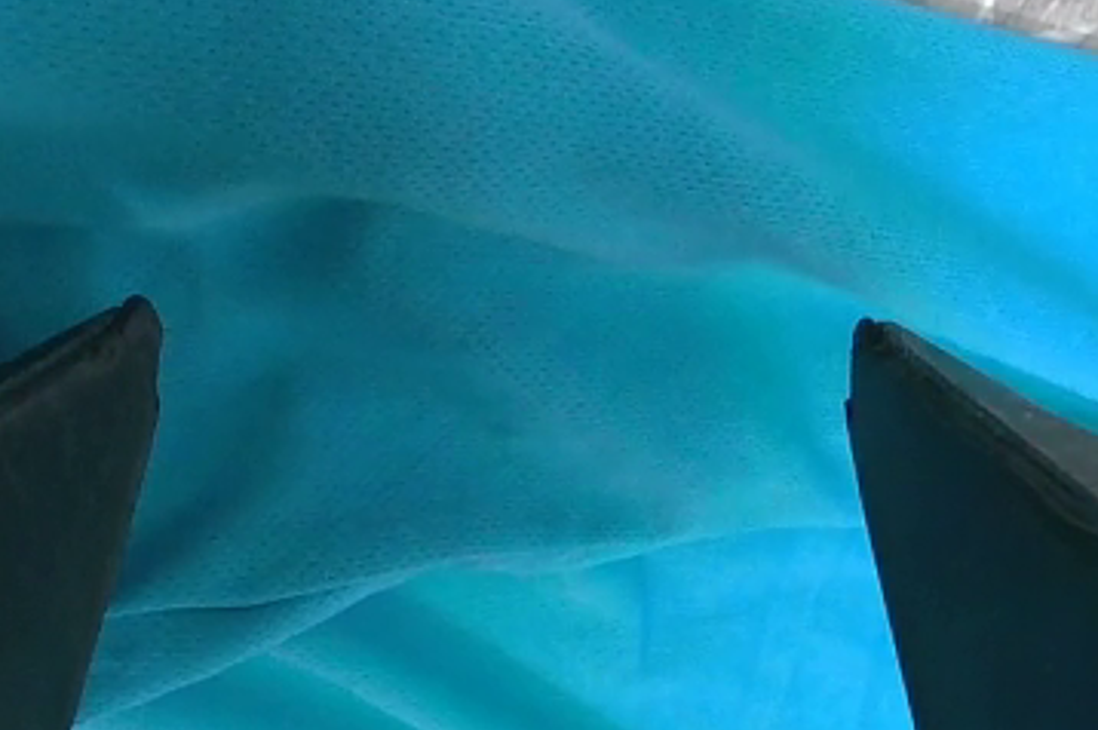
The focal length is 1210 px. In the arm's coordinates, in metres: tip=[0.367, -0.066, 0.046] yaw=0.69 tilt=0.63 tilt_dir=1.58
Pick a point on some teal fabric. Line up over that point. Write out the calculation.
Teal fabric: at (513, 207)
Spot straight below the gripper: (427, 251)
Offset right in the picture ≈ 0.011 m
Offset up in the picture ≈ 0.007 m
Picture right, in the arm's axes = (cos(yaw), sin(yaw)) = (cos(0.69), sin(0.69)) = (0.771, 0.637)
Picture up, in the arm's axes = (-sin(yaw), cos(yaw)) = (-0.637, 0.771)
Move = offset right * picture right + offset up * picture up = 0.011 * (0.771, 0.637) + 0.007 * (-0.637, 0.771) = (0.004, 0.012) m
New position = tip + move = (0.367, -0.066) + (0.004, 0.012) = (0.371, -0.054) m
Length of the move = sqrt(0.004^2 + 0.012^2) = 0.013 m
Lined up before the move (within 0.02 m)? 0.013 < 0.02, so yes
